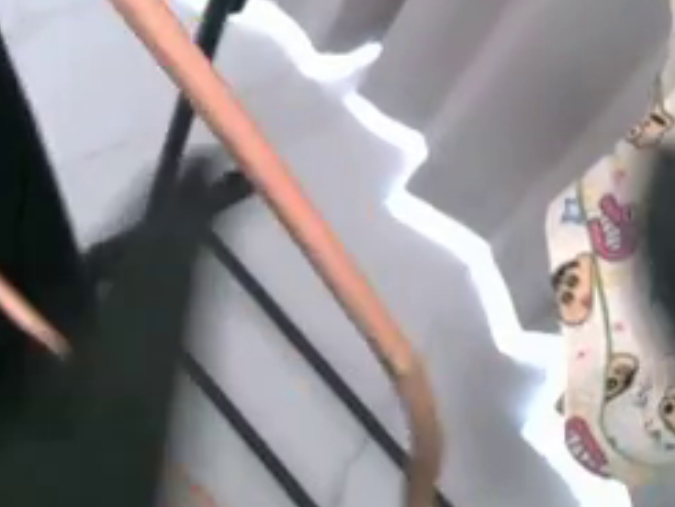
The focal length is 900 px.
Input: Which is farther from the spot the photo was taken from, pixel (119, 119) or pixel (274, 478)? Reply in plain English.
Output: Pixel (119, 119) is the farther one.
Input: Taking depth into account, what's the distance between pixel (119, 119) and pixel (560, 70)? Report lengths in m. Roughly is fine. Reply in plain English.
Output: It's about 0.7 metres.
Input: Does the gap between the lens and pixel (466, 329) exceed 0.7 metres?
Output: Yes.
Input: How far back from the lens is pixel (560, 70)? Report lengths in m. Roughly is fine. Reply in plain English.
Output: Looks like 1.0 metres.
